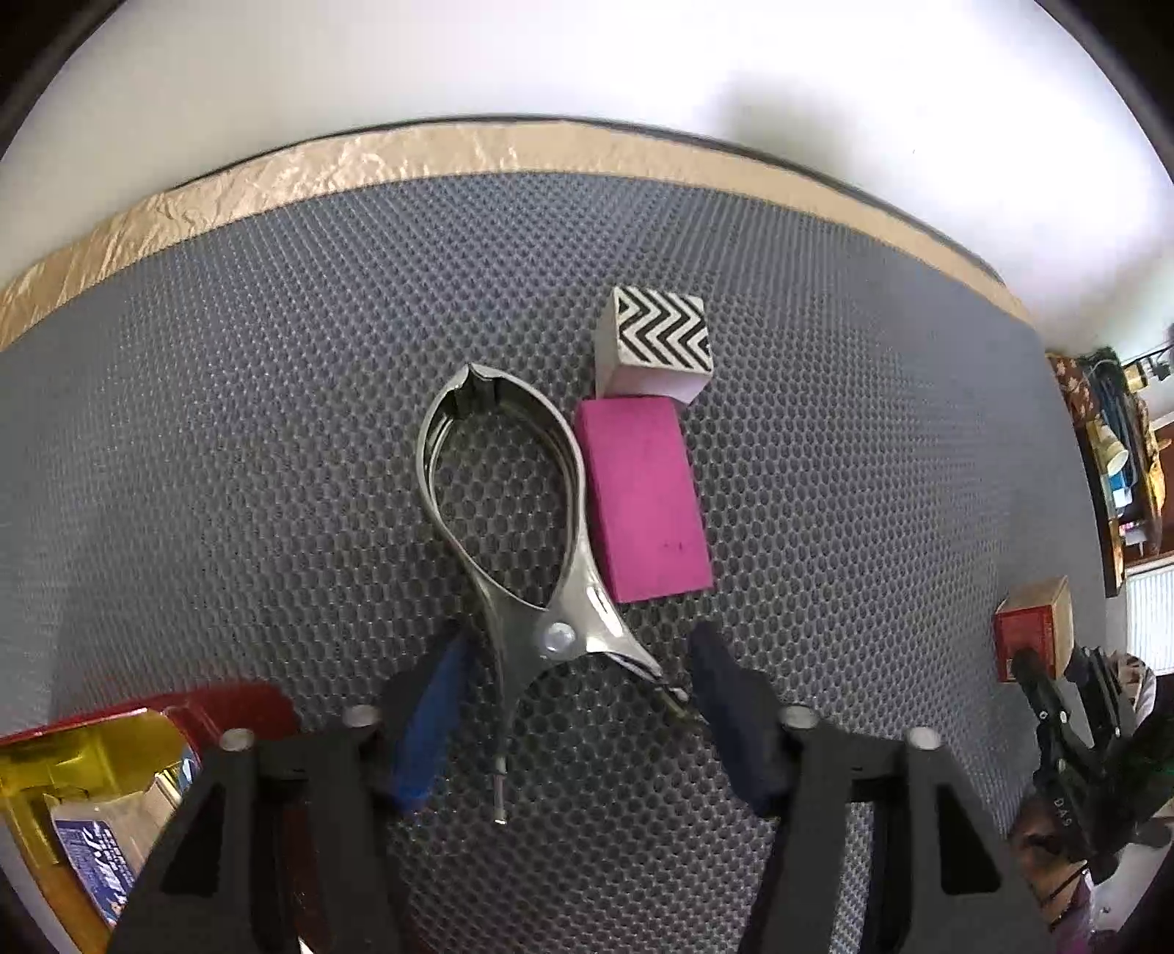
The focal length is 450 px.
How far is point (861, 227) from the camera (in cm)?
22.7
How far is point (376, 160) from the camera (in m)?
0.16
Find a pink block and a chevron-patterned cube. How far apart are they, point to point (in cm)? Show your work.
Pink block: at (646, 514), depth ≈ 12.8 cm
Chevron-patterned cube: at (650, 336), depth ≈ 13.1 cm
Gap across the image ≈ 5.5 cm
Depth gap = 13.1 - 12.8 = 0.3 cm
Total distance = sqrt(gap across the image^2 + depth gap^2) = sqrt(5.5^2 + 0.3^2) = 5.5 cm
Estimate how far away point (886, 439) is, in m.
0.18
